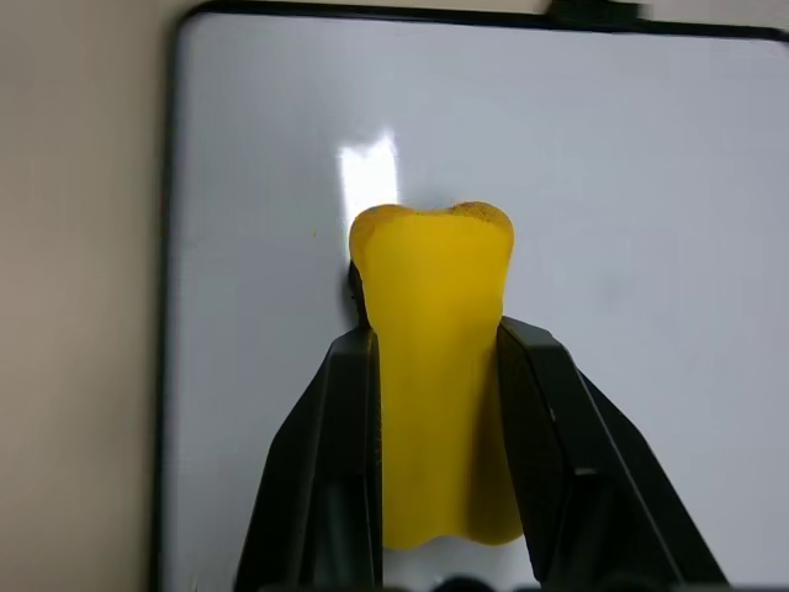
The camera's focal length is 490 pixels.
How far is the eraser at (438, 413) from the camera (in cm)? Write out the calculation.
True size ≈ 6.2 cm
Endpoints: (430, 210), (443, 536)
Size in the image = √((443 − 430)² + (536 − 210)²) = 326 px
Depth = focal length × true size ÷ size in the image = 490 × 6.2 ÷ 326 = 9.3 cm
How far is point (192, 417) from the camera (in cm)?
10.2
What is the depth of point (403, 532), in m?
0.090
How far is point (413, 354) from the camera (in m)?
0.093
